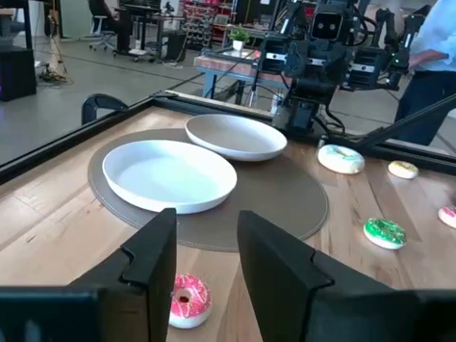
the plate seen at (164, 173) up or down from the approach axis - down
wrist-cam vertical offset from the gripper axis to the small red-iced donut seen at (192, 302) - down 6 inches
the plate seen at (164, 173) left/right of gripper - left
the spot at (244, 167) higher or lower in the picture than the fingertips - higher
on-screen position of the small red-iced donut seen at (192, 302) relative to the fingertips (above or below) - below
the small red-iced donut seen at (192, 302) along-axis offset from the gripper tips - 5 inches
